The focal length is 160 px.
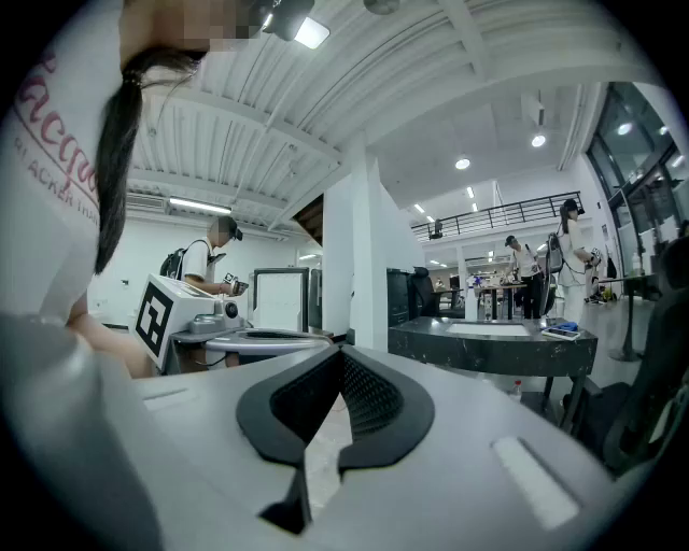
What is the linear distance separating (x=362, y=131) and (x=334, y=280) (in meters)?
1.865

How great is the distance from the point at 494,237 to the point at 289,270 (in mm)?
6392

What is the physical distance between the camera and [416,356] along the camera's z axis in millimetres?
730

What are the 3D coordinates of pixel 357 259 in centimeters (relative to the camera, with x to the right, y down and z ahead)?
(11.5, -11.2, 144.7)

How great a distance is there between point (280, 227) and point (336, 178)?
2.443m

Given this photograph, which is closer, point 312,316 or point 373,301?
point 373,301

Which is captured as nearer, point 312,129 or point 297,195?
point 312,129

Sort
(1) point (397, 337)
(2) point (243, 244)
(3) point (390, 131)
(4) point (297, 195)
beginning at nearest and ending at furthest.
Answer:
(1) point (397, 337) → (3) point (390, 131) → (4) point (297, 195) → (2) point (243, 244)

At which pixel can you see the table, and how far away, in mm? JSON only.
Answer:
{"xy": [473, 347], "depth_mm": 555}

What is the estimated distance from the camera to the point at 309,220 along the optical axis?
3363mm

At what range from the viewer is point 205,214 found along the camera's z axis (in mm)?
3123

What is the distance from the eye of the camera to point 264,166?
6.466ft

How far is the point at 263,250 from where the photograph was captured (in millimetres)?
4198

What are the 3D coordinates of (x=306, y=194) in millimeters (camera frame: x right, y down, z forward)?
(-615, -1239, 2394)

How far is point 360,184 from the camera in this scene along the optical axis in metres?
1.483

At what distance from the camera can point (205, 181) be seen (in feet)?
6.556

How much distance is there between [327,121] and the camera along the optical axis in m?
1.358

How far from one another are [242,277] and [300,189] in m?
2.799
